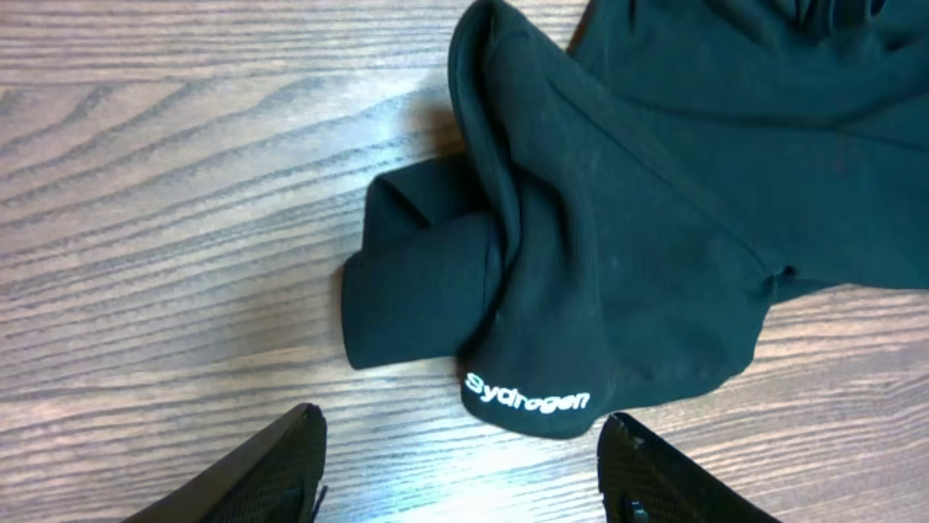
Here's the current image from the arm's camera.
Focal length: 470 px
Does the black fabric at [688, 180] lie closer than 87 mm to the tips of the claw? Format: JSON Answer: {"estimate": false}
